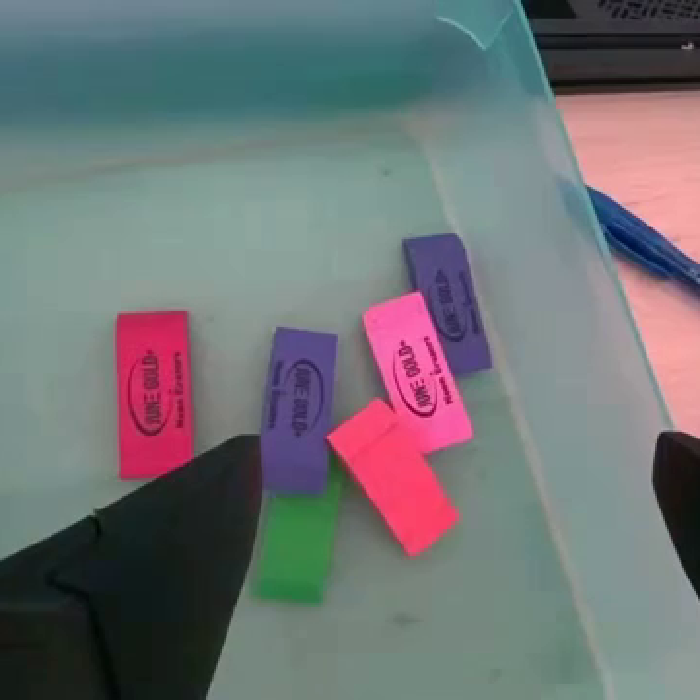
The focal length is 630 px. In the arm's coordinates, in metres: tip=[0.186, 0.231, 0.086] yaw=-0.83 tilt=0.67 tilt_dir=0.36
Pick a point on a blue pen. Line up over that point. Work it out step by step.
Blue pen: at (636, 242)
Where the gripper would land: (364, 489)
Offset right in the image: about 0.104 m
Offset up in the image: about 0.093 m
Image right, in the arm's axes = (cos(yaw), sin(yaw)) = (cos(-0.83), sin(-0.83)) = (0.675, -0.738)
Image up, in the arm's axes = (-sin(yaw), cos(yaw)) = (0.738, 0.675)
Move = offset right * image right + offset up * image up = 0.104 * (0.675, -0.738) + 0.093 * (0.738, 0.675) = (0.139, -0.014) m
Goal = tip + move = (0.186, 0.231) + (0.139, -0.014) = (0.325, 0.217) m
Distance to move = sqrt(0.139^2 + (-0.014)^2) = 0.140 m
Lined up before moving (within 0.02 m)? 0.140 >= 0.02, so no
